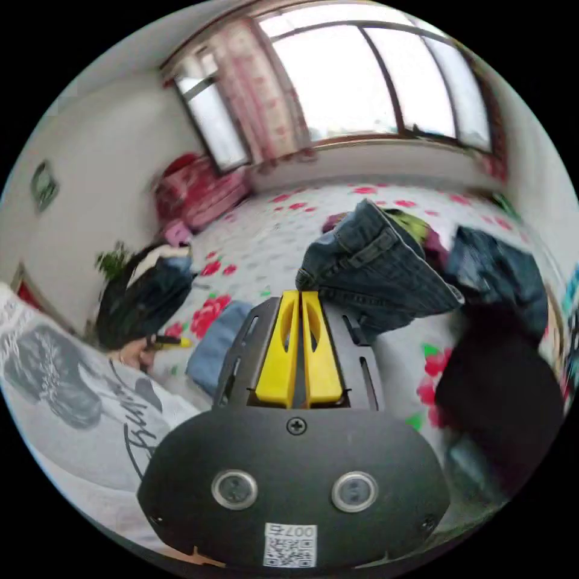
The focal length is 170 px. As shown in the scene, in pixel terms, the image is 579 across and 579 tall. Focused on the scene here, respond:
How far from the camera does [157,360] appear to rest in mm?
517

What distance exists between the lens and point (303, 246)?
2.337 feet

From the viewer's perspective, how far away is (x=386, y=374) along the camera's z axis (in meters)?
0.293

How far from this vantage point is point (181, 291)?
72.4 centimetres

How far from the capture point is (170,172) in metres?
1.074
